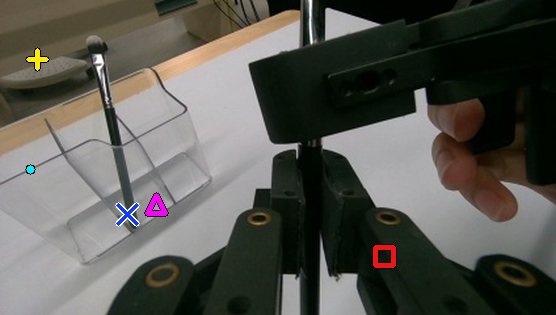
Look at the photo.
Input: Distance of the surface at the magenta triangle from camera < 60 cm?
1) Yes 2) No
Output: 1) Yes
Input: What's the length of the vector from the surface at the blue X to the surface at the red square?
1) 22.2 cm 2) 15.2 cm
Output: 1) 22.2 cm
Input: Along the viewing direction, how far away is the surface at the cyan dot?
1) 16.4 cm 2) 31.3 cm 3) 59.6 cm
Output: 1) 16.4 cm
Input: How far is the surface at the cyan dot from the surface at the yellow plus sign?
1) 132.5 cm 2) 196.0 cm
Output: 1) 132.5 cm
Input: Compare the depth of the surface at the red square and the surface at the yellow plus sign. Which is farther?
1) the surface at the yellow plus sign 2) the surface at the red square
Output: 1) the surface at the yellow plus sign
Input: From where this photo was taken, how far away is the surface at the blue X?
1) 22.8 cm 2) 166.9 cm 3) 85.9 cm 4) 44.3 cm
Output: 1) 22.8 cm
